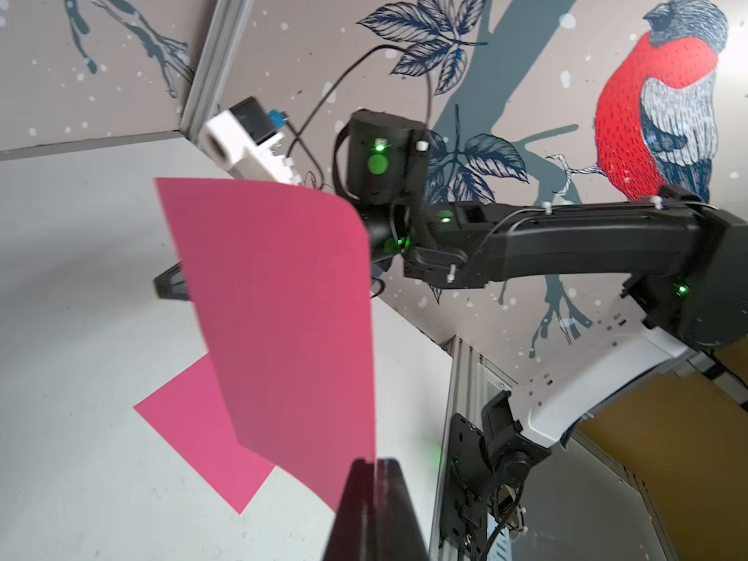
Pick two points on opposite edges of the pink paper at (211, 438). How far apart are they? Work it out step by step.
Real size ≈ 14.6 cm
Edge pixels: (170, 381), (253, 496)
Size in the image = sqrt((253 - 170)^2 + (496 - 381)^2) = 142 px
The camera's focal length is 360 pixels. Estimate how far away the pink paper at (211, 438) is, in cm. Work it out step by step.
Distance = focal length * real size / size in the image = 360 * 14.6 / 142 = 37.0 cm
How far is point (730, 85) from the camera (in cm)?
53.1
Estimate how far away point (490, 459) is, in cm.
47.0
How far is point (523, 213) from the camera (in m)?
0.31
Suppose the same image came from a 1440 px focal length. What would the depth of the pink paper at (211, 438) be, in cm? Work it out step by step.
Distance = focal length * real size / size in the image = 1440 * 14.6 / 142 = 148.1 cm
